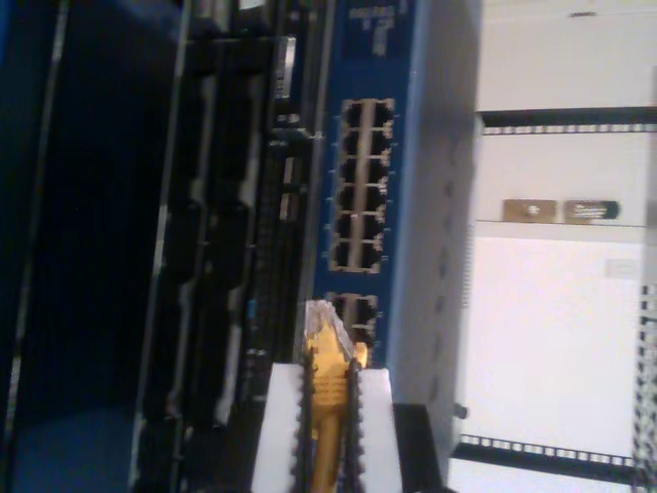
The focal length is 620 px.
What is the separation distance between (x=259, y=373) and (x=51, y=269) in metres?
0.150

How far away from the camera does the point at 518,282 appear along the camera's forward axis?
2416 millimetres

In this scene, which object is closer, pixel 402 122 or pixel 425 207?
pixel 402 122

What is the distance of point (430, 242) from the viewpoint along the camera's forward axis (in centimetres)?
37.7

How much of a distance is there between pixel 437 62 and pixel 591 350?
2224mm

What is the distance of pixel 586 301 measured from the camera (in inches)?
92.31

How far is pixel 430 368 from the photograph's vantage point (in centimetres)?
40.1

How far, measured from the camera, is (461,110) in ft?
1.459

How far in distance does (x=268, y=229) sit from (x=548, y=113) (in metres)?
0.812

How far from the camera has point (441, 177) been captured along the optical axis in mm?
395

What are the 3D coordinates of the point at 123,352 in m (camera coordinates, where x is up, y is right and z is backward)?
(-0.060, -0.117, -0.345)

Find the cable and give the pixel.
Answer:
(325, 406)

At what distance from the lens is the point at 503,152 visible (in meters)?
2.406

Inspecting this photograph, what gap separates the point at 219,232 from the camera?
32.5 cm

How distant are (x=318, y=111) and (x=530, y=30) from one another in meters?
2.027

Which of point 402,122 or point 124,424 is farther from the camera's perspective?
point 124,424

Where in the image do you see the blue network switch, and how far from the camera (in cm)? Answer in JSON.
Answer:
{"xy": [371, 205], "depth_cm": 31.3}

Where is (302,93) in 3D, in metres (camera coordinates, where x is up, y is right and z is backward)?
(0.075, -0.017, -0.311)

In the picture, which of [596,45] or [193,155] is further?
[596,45]
